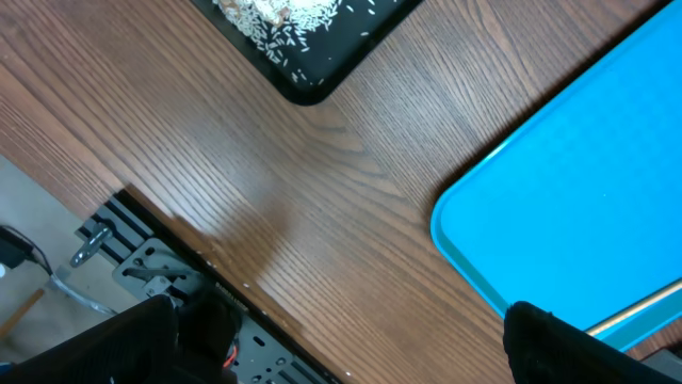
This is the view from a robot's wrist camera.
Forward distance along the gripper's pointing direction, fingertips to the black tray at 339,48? Around 25.6 cm
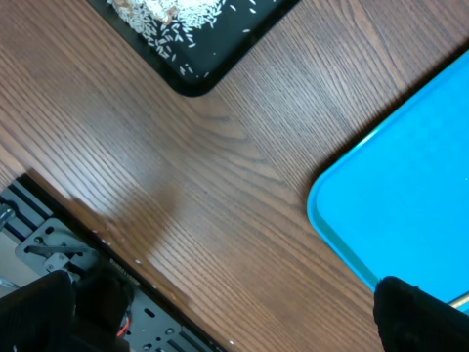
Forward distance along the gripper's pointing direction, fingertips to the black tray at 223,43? Around 25.6 cm
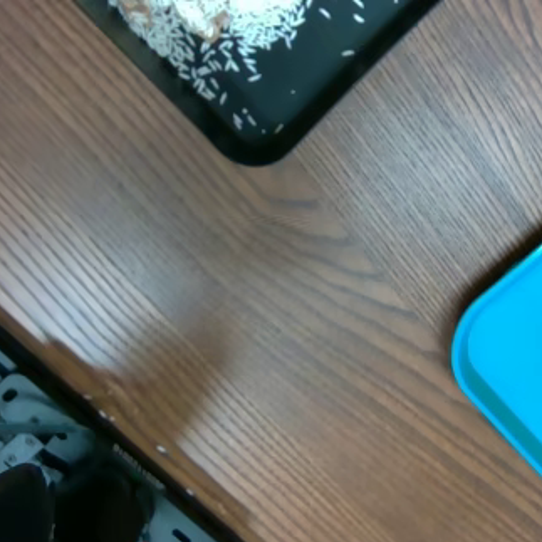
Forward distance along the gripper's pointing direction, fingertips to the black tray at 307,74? Around 25.7 cm
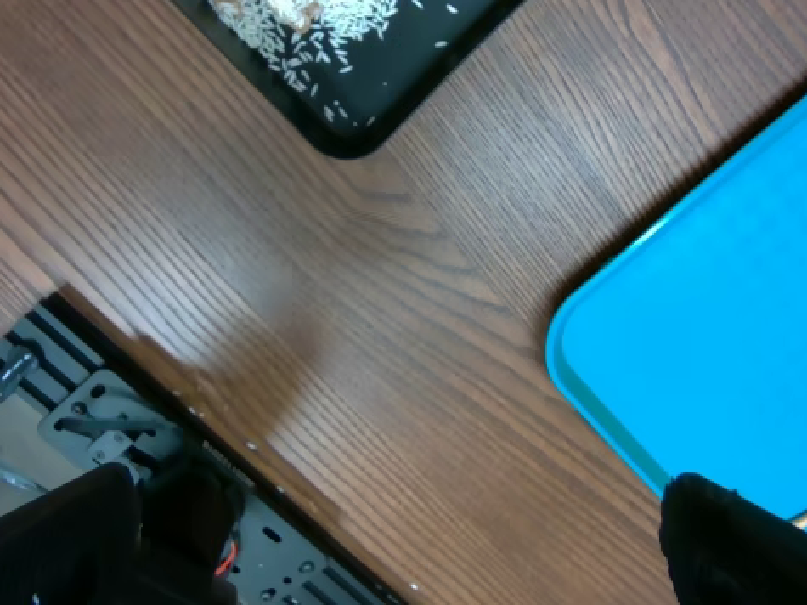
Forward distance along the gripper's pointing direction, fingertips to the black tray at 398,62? Around 25.2 cm
